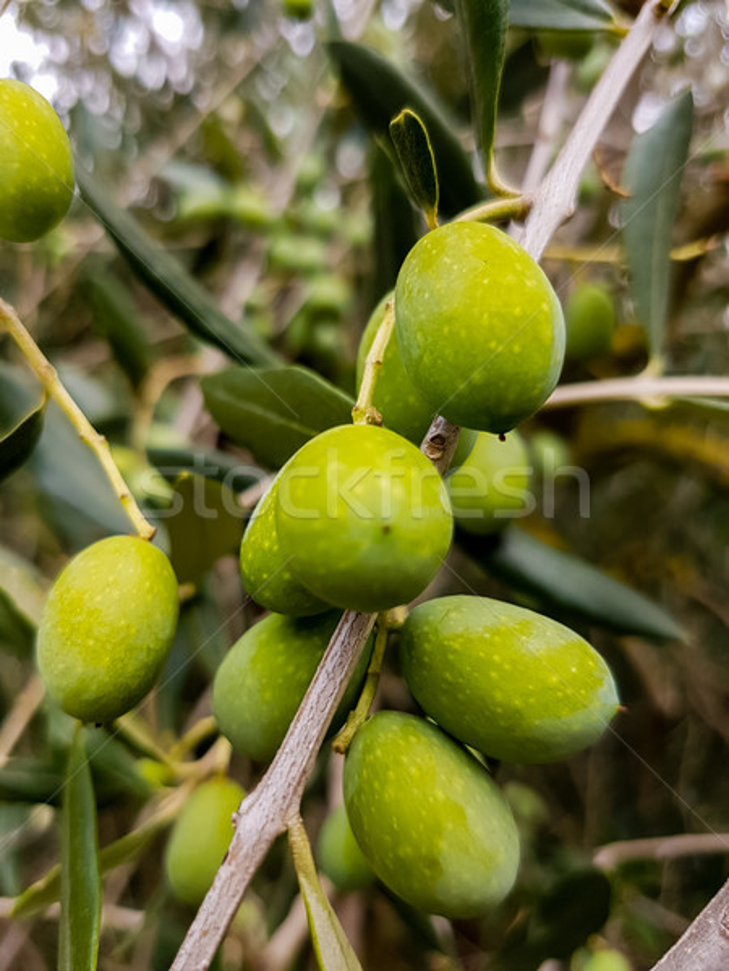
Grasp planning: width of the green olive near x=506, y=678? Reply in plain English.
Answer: Maybe 15 millimetres.
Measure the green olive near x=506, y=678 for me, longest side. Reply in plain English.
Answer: My estimate is 24 millimetres.
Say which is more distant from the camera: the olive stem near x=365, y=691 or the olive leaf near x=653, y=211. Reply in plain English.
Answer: The olive leaf is the more distant one.
